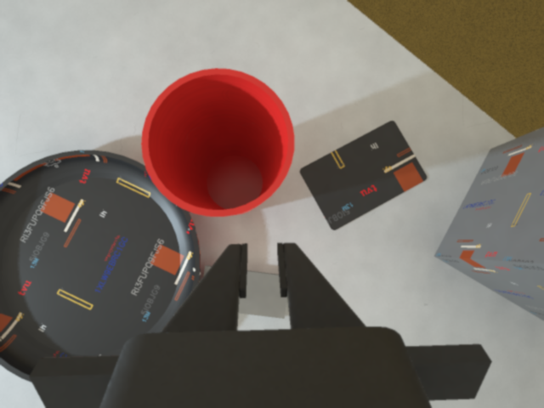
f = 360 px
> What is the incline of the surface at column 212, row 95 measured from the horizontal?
85 deg
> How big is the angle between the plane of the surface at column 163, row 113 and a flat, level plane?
85 deg
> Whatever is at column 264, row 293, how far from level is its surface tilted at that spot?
0 deg
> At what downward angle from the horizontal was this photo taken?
83 deg
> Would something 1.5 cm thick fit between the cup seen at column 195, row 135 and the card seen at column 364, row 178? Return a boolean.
true
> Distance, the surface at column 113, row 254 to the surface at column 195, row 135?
11.4 cm
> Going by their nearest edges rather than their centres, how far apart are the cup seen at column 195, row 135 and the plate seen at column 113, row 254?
1.3 cm
